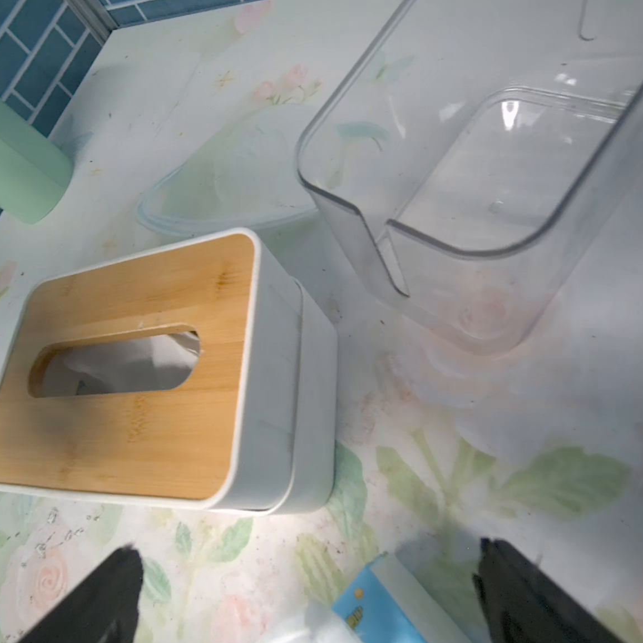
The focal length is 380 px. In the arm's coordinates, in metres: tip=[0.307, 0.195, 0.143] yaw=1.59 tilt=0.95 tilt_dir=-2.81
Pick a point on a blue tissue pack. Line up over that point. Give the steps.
Blue tissue pack: pixel (387, 626)
Going straight down, the gripper lands at: (397, 541)
Offset right in the picture ≈ 0.007 m (as if seen from straight overhead; perspective puts the point's pixel left of the landing spot)
Offset up in the picture ≈ -0.024 m
Picture right, in the arm's axes = (cos(yaw), sin(yaw)) = (cos(1.59), sin(1.59)) = (-0.019, 1.000)
Picture up, in the arm's axes = (-sin(yaw), cos(yaw)) = (-1.000, -0.019)
Move = offset right · picture right + offset up · picture up = 0.007 · (-0.019, 1.000) + (-0.024) · (-1.000, -0.019) = (0.024, 0.007) m
New position = tip + move = (0.307, 0.195) + (0.024, 0.007) = (0.331, 0.202) m
Distance to move = √(0.024² + 0.007²) = 0.025 m
Already lined up (within 0.02 m)? 0.025 ≥ 0.02, so no
